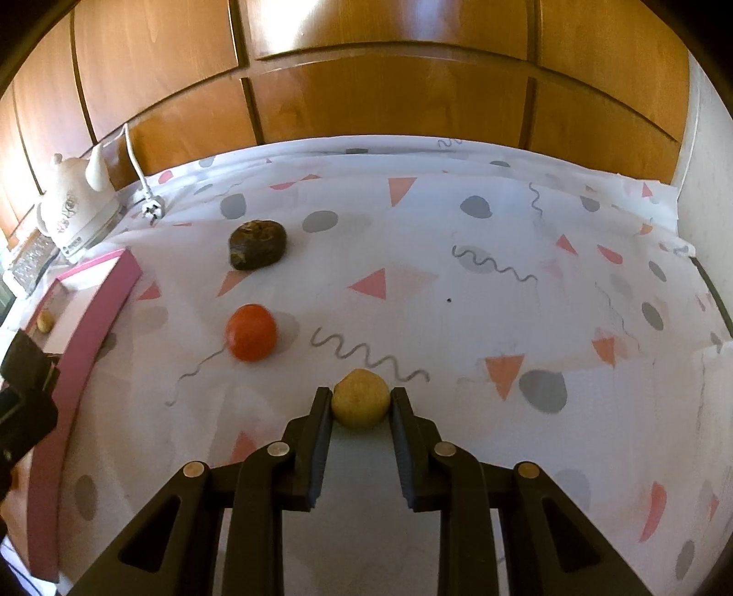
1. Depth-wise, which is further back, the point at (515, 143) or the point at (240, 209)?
The point at (515, 143)
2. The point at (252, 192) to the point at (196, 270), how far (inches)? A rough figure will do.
4 in
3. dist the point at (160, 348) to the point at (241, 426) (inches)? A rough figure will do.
3 in
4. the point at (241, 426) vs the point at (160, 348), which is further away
The point at (160, 348)
